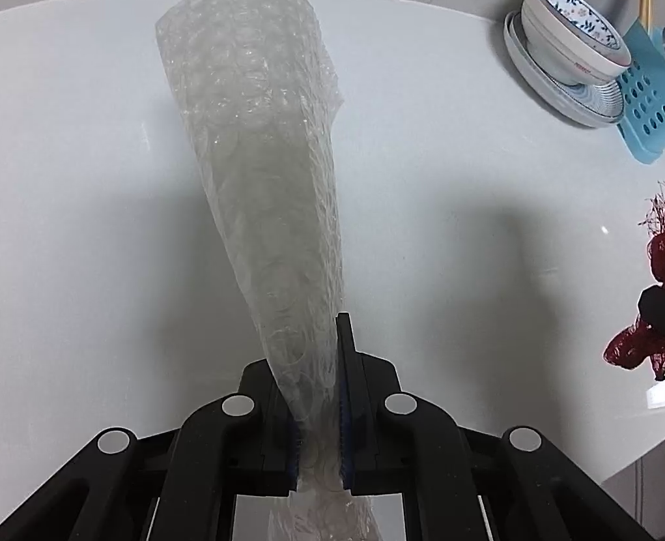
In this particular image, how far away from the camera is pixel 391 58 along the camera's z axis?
352 millimetres

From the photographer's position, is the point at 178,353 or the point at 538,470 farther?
the point at 178,353

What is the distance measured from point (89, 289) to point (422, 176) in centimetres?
26.2

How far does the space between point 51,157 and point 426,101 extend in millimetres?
330

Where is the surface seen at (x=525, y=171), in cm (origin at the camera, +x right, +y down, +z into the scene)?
(18.5, -9.0, 34.4)

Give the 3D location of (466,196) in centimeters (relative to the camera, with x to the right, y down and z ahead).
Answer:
(11.1, -6.0, 31.6)

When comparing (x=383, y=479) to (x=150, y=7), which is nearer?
(x=383, y=479)

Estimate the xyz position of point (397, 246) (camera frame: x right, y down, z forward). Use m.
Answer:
(0.047, -0.017, 0.287)

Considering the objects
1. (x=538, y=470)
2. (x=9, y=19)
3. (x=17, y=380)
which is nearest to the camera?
(x=538, y=470)

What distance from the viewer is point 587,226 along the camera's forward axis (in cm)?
34.3

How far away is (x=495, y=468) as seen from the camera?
0.07m

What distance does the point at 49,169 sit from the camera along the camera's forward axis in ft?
0.81

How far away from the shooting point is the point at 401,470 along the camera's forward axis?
0.07 m

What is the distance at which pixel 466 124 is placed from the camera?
34.5 centimetres

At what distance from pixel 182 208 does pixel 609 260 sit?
394 millimetres

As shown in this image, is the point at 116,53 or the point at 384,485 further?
the point at 116,53

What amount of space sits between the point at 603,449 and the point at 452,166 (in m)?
0.29

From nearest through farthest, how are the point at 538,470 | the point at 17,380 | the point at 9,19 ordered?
the point at 538,470, the point at 17,380, the point at 9,19

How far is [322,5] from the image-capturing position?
362mm

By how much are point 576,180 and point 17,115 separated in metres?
0.55

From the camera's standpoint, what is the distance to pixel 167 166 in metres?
0.27

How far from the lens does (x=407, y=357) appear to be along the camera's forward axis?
10.35 inches

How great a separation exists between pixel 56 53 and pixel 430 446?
424 millimetres
